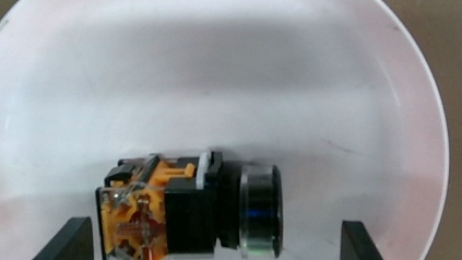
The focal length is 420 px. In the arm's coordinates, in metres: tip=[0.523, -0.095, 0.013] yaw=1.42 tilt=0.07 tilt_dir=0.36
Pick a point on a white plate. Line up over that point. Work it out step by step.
White plate: at (201, 32)
Where the gripper would land: (220, 231)
Error right in the image ≈ -0.005 m
Error up in the image ≈ 0.076 m
Image right, in the arm's axes = (cos(yaw), sin(yaw)) = (cos(1.42), sin(1.42)) = (0.150, 0.989)
Image up, in the arm's axes = (-sin(yaw), cos(yaw)) = (-0.989, 0.150)
Move = error right × image right + error up × image up = -0.005 × (0.150, 0.989) + 0.076 × (-0.989, 0.150) = (-0.076, 0.006) m
New position = tip + move = (0.523, -0.095) + (-0.076, 0.006) = (0.447, -0.089) m
Length of the move = √((-0.076)² + 0.006²) = 0.076 m
Already lined up (within 0.02 m)? 0.076 ≥ 0.02, so no
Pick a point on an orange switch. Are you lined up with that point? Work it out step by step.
Orange switch: at (185, 213)
Where the gripper would land: (220, 231)
Error right in the image ≈ -0.012 m
Error up in the image ≈ 0.014 m
Image right, in the arm's axes = (cos(yaw), sin(yaw)) = (cos(1.42), sin(1.42)) = (0.150, 0.989)
Image up, in the arm's axes = (-sin(yaw), cos(yaw)) = (-0.989, 0.150)
Move = error right × image right + error up × image up = -0.012 × (0.150, 0.989) + 0.014 × (-0.989, 0.150) = (-0.016, -0.010) m
New position = tip + move = (0.523, -0.095) + (-0.016, -0.010) = (0.507, -0.105) m
Length of the move = √((-0.016)² + (-0.010)²) = 0.019 m
Lined up (within 0.02 m)? 0.019 < 0.02, so yes
